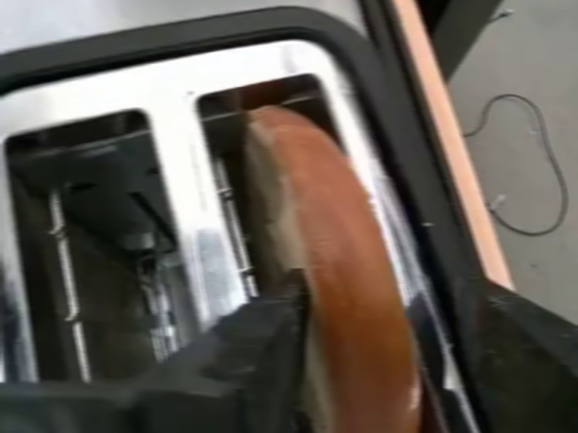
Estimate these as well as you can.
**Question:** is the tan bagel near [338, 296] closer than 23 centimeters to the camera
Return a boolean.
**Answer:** true

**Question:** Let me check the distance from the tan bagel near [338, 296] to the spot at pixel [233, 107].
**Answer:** Around 6.6 centimeters, point to point.

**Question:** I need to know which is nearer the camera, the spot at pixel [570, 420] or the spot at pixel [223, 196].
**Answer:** The spot at pixel [570, 420], I think.

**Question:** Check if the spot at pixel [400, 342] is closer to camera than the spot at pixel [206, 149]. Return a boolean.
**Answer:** true

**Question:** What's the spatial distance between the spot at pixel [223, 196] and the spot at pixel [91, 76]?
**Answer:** Close to 4.7 centimeters.

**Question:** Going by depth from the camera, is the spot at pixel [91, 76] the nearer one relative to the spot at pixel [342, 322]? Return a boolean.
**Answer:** false

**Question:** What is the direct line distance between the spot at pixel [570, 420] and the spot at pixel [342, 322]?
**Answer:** Roughly 4.2 centimeters.

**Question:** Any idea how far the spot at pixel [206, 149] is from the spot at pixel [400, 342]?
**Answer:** Best guess: 6.8 centimeters.

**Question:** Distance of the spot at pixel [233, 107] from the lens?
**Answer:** I'd estimate 13.2 centimeters.

